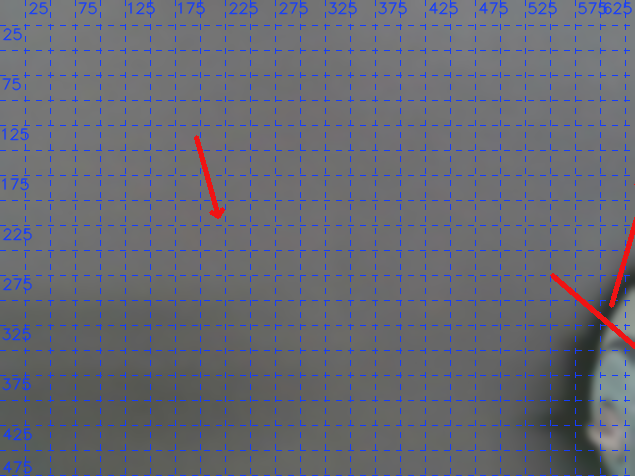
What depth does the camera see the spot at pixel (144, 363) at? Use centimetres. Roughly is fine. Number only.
62

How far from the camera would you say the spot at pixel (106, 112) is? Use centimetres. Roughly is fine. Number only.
58

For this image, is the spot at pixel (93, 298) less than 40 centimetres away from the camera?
no

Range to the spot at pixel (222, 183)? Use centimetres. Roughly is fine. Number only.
59

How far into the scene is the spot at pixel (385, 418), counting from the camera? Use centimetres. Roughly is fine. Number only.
63

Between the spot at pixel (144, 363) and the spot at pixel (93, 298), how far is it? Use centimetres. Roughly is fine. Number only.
7

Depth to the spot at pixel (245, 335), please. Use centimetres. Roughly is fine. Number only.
61

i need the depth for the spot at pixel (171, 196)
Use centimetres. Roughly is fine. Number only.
59

